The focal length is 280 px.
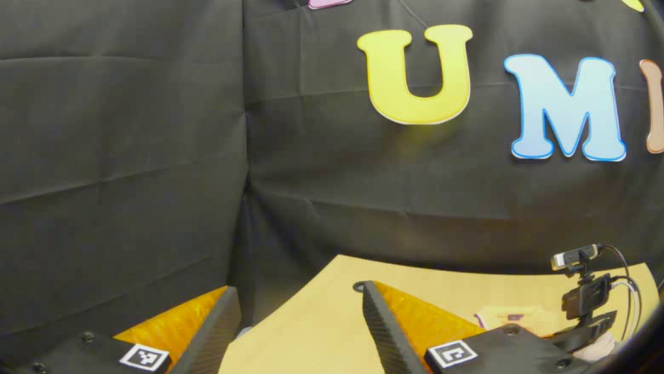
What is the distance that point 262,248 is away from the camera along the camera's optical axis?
45.72 inches

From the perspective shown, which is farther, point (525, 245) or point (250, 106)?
point (250, 106)

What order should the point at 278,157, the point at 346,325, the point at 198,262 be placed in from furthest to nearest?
the point at 278,157
the point at 198,262
the point at 346,325

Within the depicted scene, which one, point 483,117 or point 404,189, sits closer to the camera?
point 483,117

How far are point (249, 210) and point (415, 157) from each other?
742 mm

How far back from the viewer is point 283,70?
1.00 m

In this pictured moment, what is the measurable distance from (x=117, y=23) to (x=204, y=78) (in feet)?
1.44

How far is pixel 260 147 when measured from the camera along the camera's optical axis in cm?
109.5

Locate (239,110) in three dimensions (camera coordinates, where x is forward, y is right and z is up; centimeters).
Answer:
(107.5, -39.3, 37.2)

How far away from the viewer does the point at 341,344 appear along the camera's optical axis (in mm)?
485

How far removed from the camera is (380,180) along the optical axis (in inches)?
33.66

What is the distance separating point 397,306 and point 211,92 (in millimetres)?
1066

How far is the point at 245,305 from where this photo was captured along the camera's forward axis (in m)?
1.19

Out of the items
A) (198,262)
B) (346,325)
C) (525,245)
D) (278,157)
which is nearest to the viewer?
(346,325)

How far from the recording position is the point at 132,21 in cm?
55.5

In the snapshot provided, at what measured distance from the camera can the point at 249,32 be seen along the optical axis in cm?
104.4

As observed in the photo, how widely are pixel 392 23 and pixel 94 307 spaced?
4.724 feet

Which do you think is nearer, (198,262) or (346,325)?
(346,325)

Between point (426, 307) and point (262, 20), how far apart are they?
4.397ft

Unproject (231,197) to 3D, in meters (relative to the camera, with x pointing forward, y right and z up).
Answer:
(1.045, -0.405, -0.052)

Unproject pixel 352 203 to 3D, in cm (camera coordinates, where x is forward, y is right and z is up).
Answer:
(91.2, 6.8, -6.2)

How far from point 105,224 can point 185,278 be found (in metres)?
0.38

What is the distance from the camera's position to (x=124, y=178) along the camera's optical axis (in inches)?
24.85
